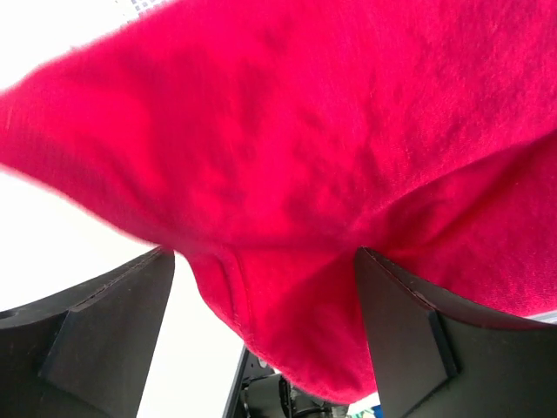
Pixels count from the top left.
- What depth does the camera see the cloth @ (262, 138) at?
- 12.3 cm.
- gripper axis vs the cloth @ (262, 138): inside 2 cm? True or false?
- False.
